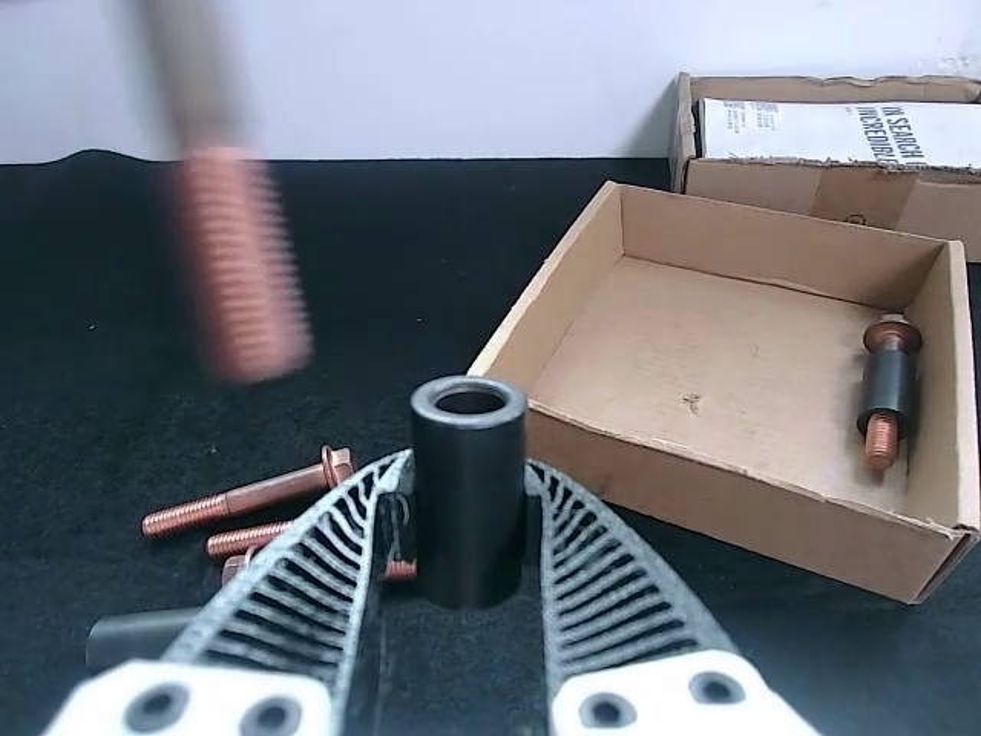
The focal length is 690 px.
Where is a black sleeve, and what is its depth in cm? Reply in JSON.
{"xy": [469, 505], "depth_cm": 11.4}
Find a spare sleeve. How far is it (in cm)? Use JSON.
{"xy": [138, 632], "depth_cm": 20.8}
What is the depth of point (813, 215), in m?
0.334
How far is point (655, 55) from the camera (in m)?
0.402
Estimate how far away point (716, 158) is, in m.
0.324
